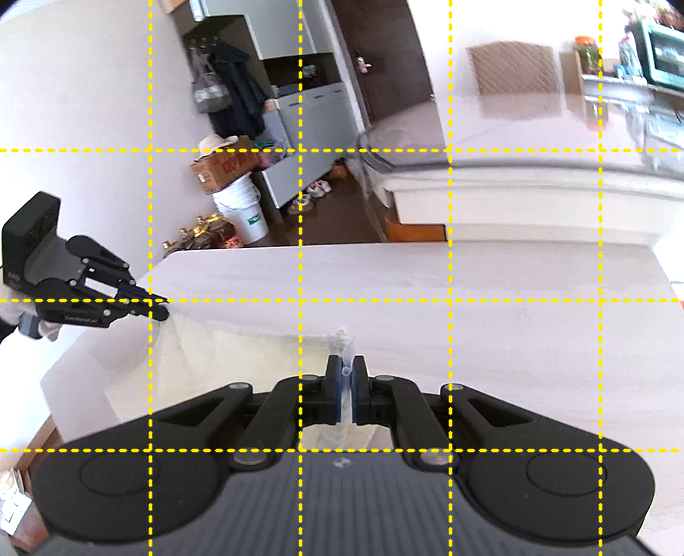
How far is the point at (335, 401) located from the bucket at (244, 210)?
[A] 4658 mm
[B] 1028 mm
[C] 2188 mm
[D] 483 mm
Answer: C
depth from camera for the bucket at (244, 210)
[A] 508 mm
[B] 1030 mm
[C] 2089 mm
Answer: C
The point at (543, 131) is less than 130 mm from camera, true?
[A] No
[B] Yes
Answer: A
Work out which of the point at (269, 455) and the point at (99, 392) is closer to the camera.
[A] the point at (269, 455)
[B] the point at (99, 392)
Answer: A
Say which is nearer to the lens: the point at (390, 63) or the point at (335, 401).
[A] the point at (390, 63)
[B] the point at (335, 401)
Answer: B
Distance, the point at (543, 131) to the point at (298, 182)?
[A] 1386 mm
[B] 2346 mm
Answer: B
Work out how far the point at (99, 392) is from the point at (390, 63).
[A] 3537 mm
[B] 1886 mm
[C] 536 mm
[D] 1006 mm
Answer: A
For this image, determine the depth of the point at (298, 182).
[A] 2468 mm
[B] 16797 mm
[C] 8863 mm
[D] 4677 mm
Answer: A
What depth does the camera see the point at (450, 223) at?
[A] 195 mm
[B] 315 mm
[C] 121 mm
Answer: B
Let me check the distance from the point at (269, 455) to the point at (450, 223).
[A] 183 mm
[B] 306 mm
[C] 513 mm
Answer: B
